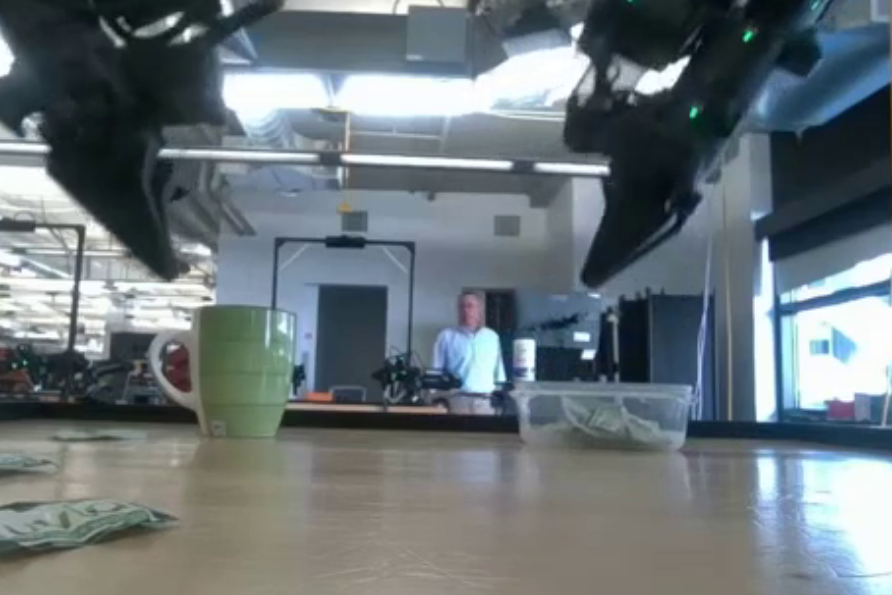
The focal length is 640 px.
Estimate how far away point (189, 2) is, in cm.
41.2
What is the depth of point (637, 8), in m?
0.450
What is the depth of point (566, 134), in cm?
47.3
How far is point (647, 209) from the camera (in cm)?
44.4
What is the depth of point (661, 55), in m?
0.467
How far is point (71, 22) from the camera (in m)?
0.377
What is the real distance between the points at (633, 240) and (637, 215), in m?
0.019
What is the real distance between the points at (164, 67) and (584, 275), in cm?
31.3
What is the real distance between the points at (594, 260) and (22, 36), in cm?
39.2
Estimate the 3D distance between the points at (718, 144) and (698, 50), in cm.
6.8
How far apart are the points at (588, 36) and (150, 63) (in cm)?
31.3
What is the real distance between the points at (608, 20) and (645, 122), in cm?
12.3
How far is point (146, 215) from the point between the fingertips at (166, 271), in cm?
3.6
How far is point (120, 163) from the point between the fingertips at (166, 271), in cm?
6.6
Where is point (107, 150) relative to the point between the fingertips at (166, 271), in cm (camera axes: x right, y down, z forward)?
-2.0, -6.4, -3.6
